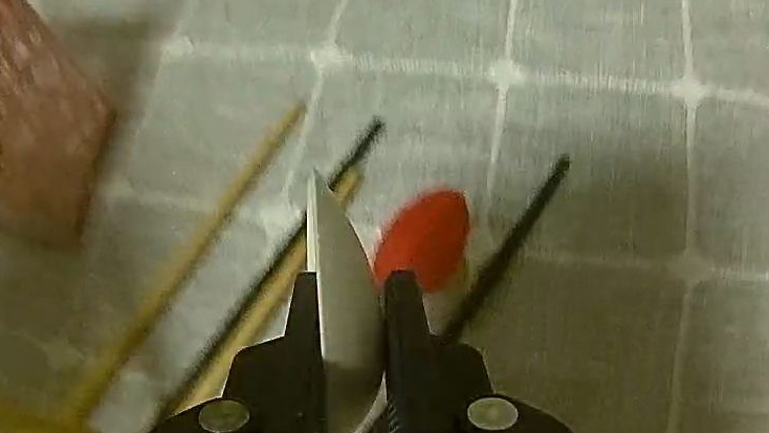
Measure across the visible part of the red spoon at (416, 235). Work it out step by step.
Physical size ~ 2.8 cm
Opposite edges: (383, 227), (465, 248)
Size in the image = sqrt((465 - 383)**2 + (248 - 227)**2) = 85 px
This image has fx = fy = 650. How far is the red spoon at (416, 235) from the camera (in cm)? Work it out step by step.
Depth = focal length * physical size / size in the image = 650 * 2.8 / 85 = 21.4 cm
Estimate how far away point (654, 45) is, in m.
0.231
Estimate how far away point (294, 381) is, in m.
0.088
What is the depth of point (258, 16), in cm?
27.8
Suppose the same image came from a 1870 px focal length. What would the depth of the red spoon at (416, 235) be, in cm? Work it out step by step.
Depth = focal length * physical size / size in the image = 1870 * 2.8 / 85 = 61.6 cm
